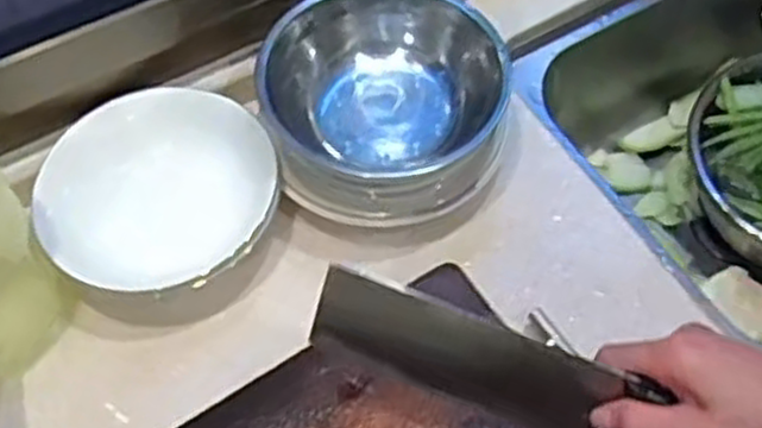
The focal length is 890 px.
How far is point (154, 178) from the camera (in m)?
0.655
